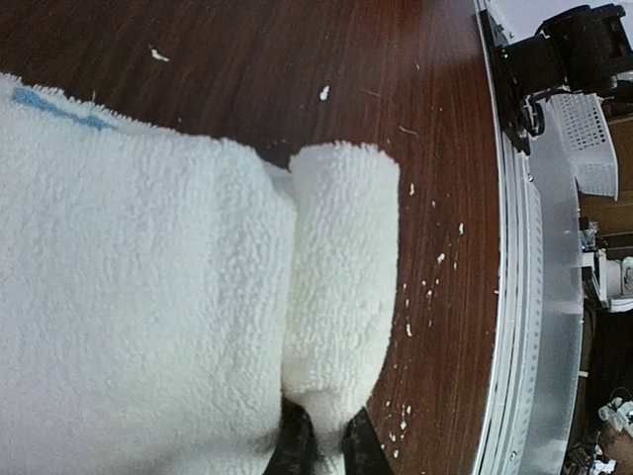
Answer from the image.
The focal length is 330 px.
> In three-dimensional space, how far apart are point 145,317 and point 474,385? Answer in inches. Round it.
Around 8 inches.
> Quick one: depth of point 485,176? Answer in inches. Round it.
Around 9 inches.
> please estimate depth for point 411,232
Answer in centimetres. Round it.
Around 16 centimetres.
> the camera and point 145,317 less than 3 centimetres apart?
No.
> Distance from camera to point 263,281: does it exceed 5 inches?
No.
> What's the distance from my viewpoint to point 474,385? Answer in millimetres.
Around 192 millimetres.
